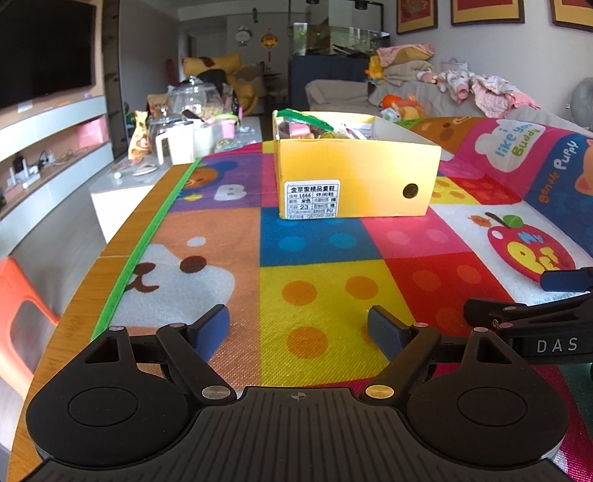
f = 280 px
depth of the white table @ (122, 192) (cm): 69.0
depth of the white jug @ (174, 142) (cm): 72.7
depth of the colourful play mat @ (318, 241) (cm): 23.2
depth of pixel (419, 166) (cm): 23.9
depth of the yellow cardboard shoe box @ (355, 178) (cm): 24.0
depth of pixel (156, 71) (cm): 309.4
